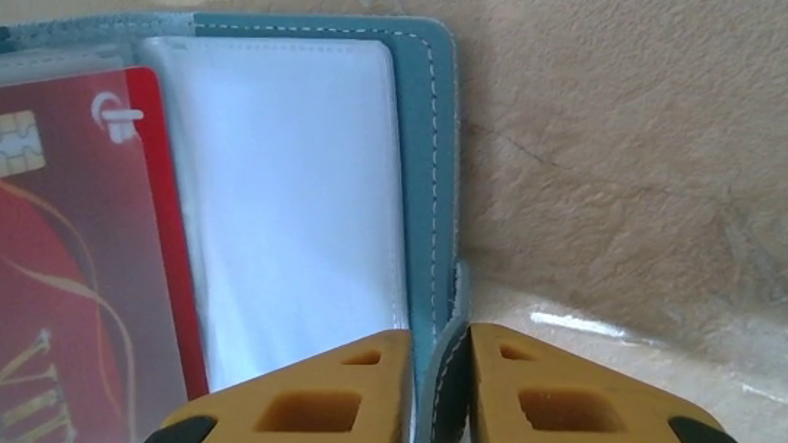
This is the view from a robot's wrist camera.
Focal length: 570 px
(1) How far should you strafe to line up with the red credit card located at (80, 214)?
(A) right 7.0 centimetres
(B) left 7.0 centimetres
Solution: B
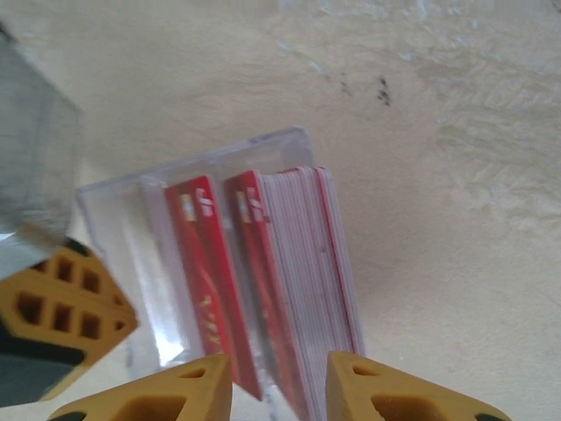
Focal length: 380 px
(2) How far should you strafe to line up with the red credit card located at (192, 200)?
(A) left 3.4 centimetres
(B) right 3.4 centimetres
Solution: A
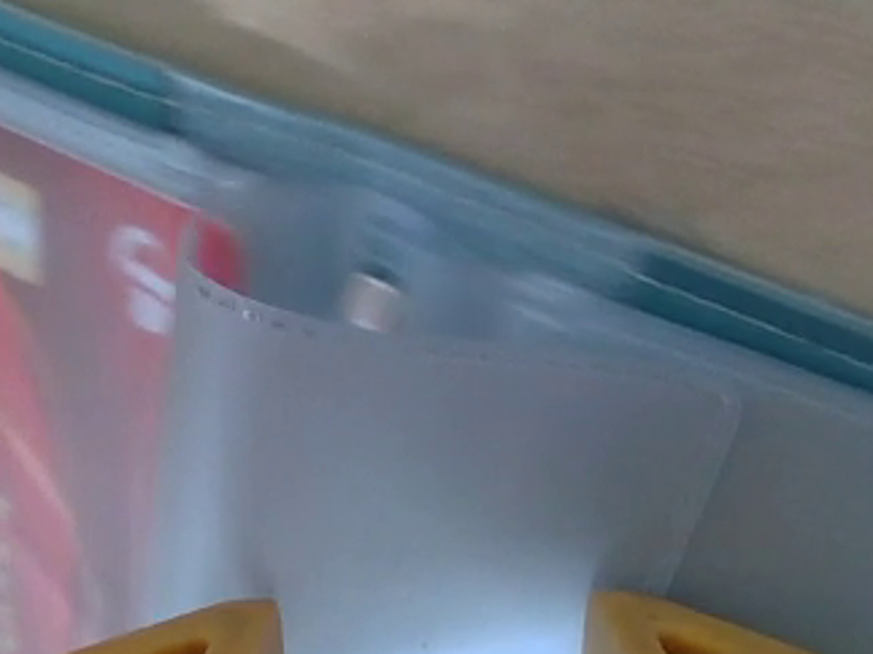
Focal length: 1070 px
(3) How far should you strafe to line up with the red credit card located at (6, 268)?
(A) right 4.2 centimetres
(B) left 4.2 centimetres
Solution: B
